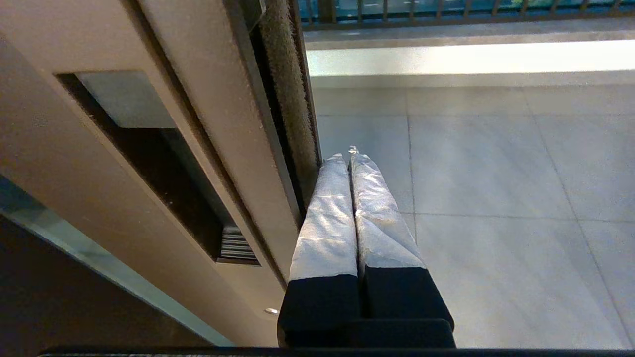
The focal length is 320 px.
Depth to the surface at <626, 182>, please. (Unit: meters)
From the viewpoint of this photo, the surface at <626, 182> is 1.2 m away.
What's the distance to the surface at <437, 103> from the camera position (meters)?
In camera coordinates, the surface at <437, 103> has a depth of 1.5 m.
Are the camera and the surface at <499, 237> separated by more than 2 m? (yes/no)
No
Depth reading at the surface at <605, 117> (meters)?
The surface at <605, 117> has a depth from the camera of 1.4 m.
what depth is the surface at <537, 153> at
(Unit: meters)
The surface at <537, 153> sits 1.3 m from the camera.
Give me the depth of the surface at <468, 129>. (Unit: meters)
The range from the camera to the surface at <468, 129> is 1.4 m.
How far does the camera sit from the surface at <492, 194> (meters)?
The distance from the camera to the surface at <492, 194> is 1.2 m.
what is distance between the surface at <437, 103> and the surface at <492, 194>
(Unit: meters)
The surface at <437, 103> and the surface at <492, 194> are 0.5 m apart.
